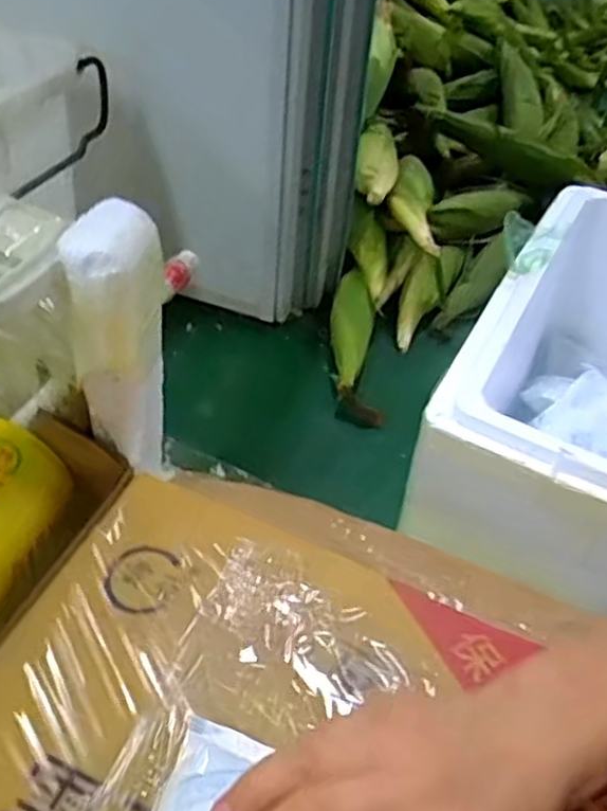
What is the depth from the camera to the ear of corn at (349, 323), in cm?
101.5
